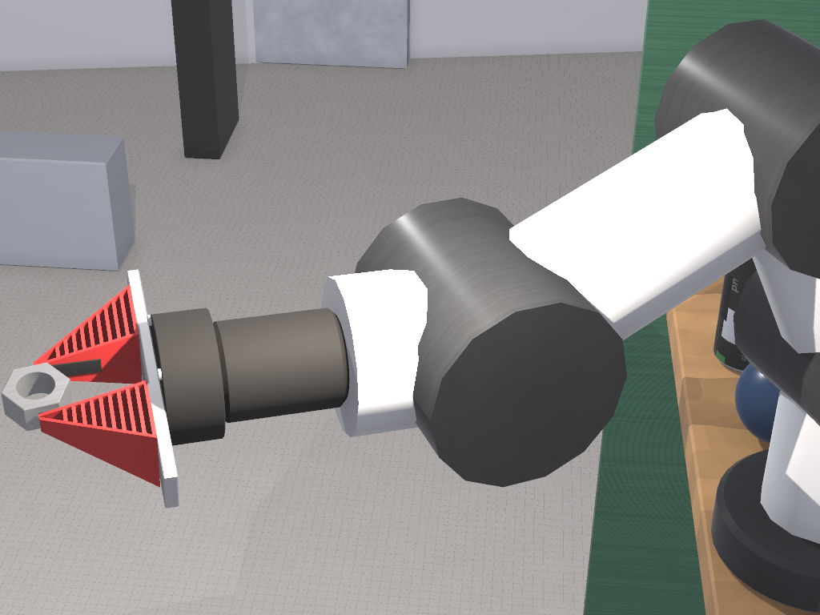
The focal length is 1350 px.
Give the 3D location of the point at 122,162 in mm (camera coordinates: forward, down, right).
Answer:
(2827, -304, -601)

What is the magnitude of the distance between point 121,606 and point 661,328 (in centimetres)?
94.9

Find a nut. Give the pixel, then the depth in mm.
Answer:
(33, 384), 601 mm

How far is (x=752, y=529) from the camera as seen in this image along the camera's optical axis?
829 mm

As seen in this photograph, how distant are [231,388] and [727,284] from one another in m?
0.525

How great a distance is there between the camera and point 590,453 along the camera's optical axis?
7.671 ft

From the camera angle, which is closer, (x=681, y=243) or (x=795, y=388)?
(x=681, y=243)

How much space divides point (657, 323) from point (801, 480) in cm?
76.1

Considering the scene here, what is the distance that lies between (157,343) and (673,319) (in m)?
0.616

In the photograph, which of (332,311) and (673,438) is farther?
(673,438)

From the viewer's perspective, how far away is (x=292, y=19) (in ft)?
12.369

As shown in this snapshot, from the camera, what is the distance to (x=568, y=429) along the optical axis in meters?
0.623

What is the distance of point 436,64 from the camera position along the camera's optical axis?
12.644ft

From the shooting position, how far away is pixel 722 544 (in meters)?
0.847

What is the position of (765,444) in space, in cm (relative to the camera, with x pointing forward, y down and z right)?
(95.9, 9.7, 25.2)

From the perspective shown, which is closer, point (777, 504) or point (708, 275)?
point (708, 275)

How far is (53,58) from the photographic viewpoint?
377.6cm

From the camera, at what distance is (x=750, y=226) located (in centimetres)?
64.7
